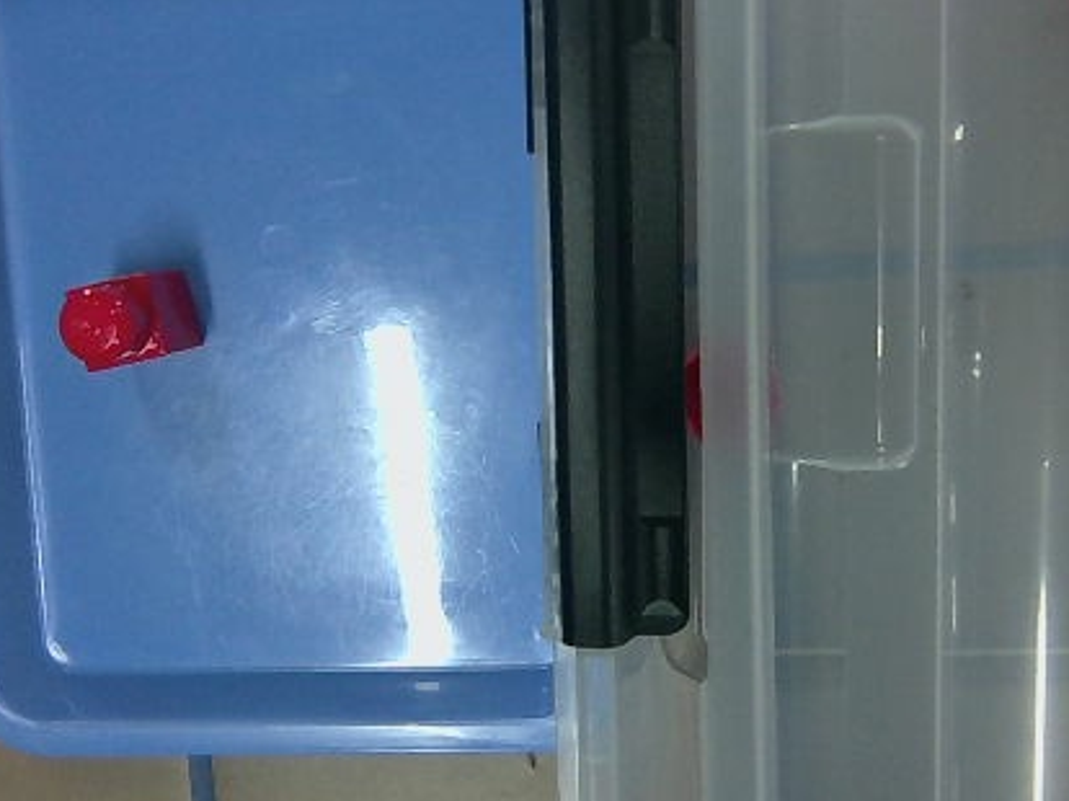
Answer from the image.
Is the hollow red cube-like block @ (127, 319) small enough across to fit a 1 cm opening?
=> No
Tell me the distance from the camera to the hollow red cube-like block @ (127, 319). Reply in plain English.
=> The depth is 42.2 cm.
